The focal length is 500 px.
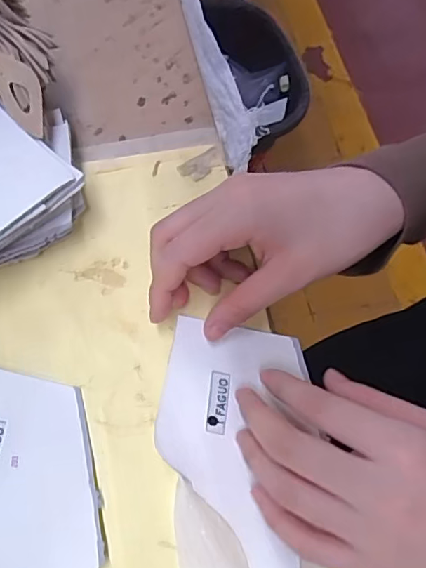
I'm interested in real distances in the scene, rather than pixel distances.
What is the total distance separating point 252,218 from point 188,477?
13.9 cm

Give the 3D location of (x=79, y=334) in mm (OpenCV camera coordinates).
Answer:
(-82, 31, 286)

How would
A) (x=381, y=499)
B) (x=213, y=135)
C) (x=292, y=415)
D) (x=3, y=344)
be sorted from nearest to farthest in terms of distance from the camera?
(x=381, y=499), (x=292, y=415), (x=3, y=344), (x=213, y=135)

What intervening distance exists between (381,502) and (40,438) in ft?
0.542

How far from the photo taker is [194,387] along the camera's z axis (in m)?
0.285

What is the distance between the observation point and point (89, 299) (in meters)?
0.296

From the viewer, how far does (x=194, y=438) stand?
0.272m

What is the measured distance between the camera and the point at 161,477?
0.871 ft

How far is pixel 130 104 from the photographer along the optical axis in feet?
1.170

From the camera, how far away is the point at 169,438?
0.269 m

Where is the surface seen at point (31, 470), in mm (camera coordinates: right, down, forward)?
(-96, 99, 241)

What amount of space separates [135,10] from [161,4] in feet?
0.067

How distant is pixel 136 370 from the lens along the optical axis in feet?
0.937

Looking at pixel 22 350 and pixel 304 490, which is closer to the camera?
pixel 304 490

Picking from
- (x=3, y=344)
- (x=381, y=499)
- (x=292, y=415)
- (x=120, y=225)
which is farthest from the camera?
(x=120, y=225)

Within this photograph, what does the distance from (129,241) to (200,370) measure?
93 millimetres

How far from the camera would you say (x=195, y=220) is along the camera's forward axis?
269 millimetres

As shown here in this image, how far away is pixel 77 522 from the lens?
9.38 inches

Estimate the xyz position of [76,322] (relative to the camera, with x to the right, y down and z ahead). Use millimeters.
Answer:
(-85, 24, 288)

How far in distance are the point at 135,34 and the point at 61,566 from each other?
36.2 cm

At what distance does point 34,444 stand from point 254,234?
0.160 metres

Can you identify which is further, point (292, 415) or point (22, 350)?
point (22, 350)

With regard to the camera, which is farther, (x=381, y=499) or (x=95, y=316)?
(x=95, y=316)
